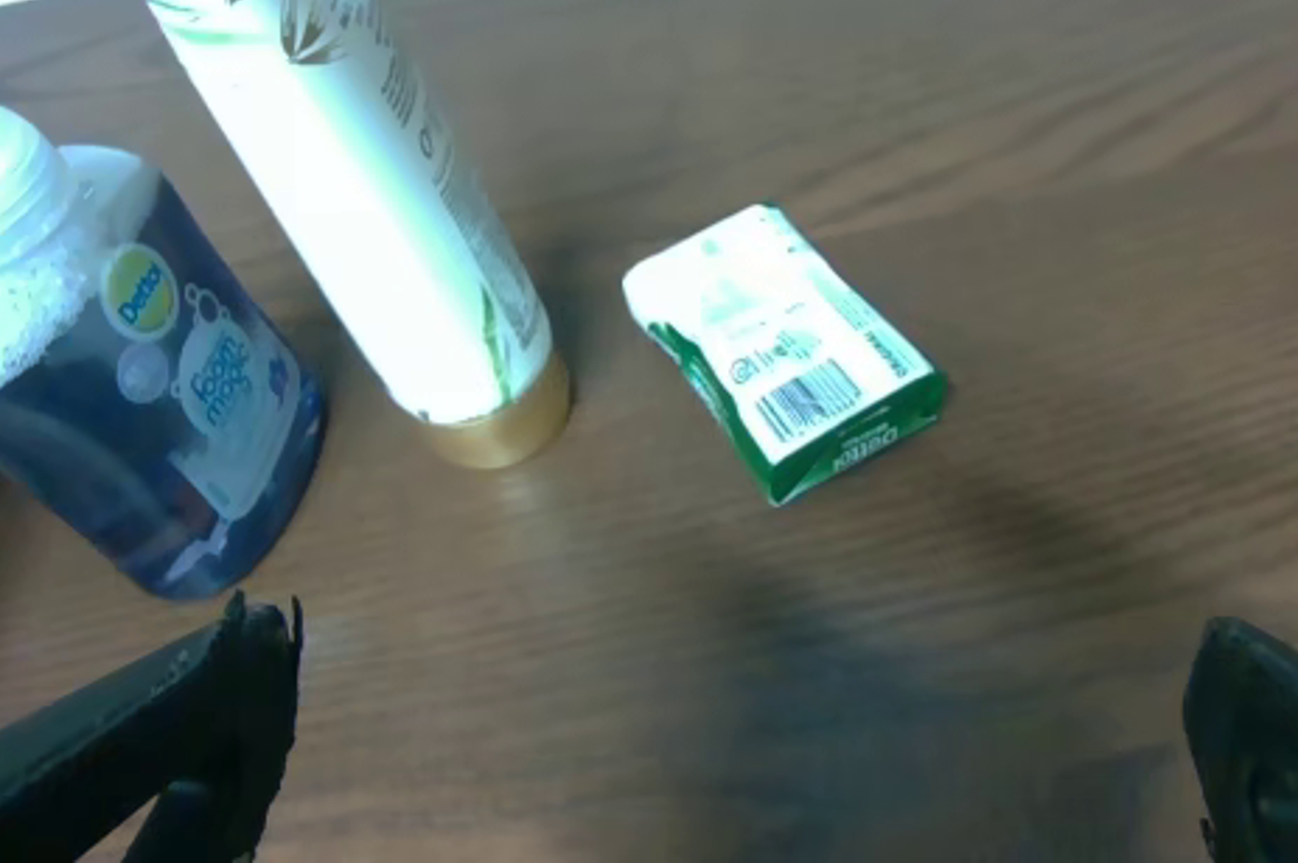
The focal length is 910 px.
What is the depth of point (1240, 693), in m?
0.082
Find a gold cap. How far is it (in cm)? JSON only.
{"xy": [506, 424], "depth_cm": 25.5}
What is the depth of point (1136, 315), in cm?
27.4
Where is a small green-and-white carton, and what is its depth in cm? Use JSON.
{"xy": [783, 357], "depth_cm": 24.3}
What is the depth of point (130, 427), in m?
0.214
